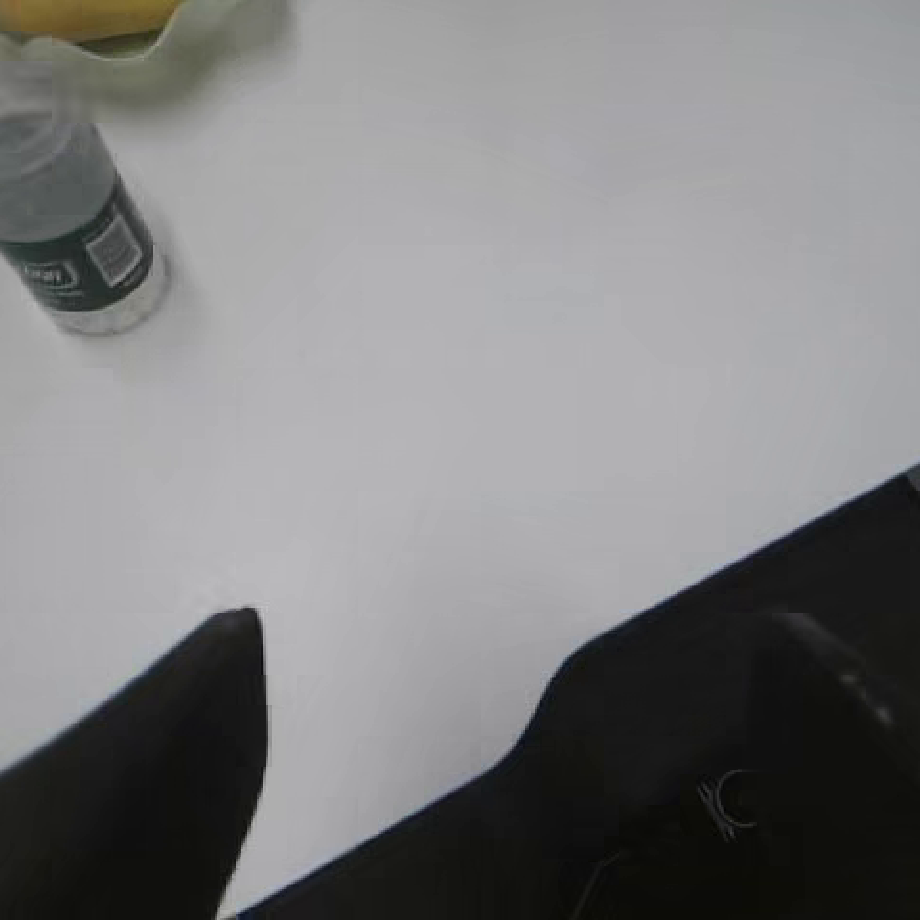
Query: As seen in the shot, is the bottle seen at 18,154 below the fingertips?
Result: No.
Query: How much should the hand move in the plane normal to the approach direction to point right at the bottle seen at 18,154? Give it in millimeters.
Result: Move the gripper 168 mm to the left and 44 mm up.
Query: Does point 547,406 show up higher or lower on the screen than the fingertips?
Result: Point 547,406 is higher in the picture.
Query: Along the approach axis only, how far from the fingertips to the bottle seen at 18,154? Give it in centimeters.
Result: 24.7 cm more.
